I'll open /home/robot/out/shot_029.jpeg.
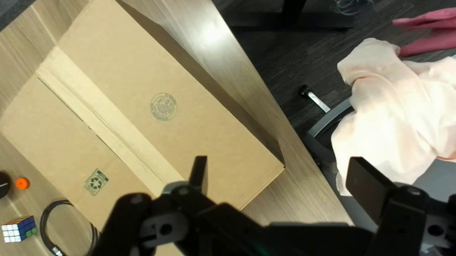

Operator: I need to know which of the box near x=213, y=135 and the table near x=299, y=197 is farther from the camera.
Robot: The table
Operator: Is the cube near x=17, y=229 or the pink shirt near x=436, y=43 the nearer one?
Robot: The pink shirt
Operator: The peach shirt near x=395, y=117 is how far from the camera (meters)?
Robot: 0.326 meters
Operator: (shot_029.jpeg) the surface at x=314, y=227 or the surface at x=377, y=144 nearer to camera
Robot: The surface at x=314, y=227
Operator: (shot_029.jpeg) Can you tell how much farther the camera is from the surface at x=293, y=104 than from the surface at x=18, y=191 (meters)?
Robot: 0.556 meters
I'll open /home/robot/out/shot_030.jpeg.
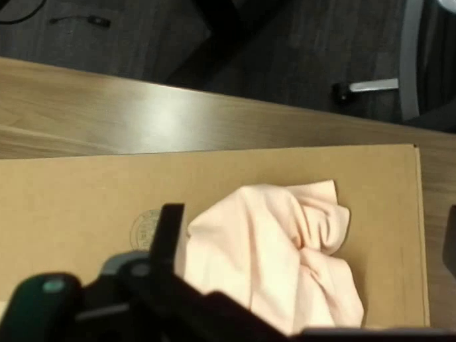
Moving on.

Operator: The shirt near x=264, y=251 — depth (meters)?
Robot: 0.371 meters
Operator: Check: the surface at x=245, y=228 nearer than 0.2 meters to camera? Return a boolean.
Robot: False
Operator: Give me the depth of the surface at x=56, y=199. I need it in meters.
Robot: 0.461 meters
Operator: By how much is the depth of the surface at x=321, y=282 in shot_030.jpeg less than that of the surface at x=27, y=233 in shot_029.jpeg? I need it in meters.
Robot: 0.445 meters
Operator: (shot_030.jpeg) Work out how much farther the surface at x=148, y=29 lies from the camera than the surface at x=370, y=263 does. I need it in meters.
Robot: 1.088 meters
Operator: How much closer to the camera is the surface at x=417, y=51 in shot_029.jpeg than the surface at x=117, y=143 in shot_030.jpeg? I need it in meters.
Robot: 0.301 meters
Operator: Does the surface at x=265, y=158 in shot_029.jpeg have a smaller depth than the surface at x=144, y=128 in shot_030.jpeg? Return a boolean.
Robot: True
